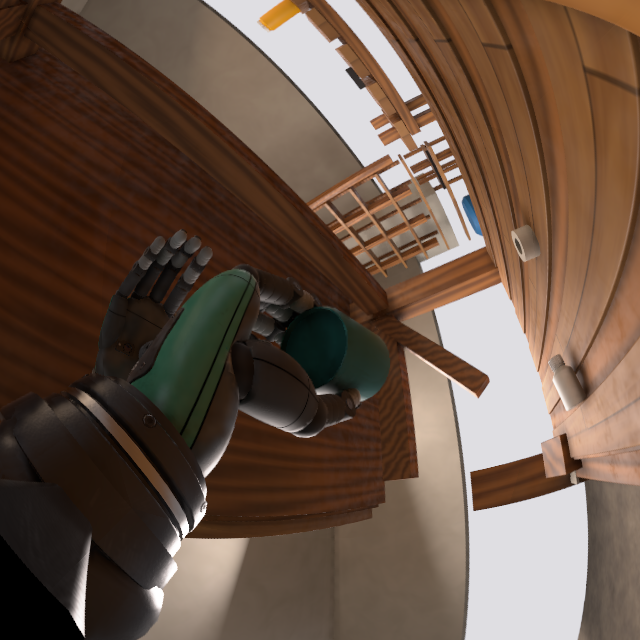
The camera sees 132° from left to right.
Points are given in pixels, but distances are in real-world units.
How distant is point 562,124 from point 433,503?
9.556 feet

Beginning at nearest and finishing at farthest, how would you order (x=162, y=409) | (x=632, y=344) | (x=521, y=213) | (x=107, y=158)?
(x=162, y=409), (x=632, y=344), (x=521, y=213), (x=107, y=158)

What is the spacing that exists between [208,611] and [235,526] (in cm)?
193.5

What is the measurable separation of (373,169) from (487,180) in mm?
2218

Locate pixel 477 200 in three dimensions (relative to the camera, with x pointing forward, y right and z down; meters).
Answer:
(0.650, 0.446, -0.338)

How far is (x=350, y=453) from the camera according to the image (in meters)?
0.852

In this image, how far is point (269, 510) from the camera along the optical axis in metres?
0.521

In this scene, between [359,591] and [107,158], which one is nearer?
[107,158]

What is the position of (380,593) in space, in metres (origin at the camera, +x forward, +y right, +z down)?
(1.823, 0.623, 2.814)

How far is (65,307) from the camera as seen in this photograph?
330 millimetres

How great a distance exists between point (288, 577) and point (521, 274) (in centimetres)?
292.6

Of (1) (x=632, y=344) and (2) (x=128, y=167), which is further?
(2) (x=128, y=167)

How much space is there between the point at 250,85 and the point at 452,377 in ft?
10.525

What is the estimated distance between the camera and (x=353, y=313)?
120.4 cm

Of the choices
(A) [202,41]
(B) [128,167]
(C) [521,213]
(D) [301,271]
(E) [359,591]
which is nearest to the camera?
(C) [521,213]

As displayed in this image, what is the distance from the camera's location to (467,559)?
65.08 inches

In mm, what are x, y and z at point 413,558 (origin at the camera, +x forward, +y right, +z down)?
(1896, 910, 2322)

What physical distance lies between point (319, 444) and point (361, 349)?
0.671 m

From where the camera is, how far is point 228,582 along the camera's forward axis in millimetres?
1392

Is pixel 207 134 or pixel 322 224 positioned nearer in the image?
pixel 207 134

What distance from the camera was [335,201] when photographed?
3.470 metres

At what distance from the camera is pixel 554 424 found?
533 mm

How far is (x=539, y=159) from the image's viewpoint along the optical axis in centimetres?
18.7
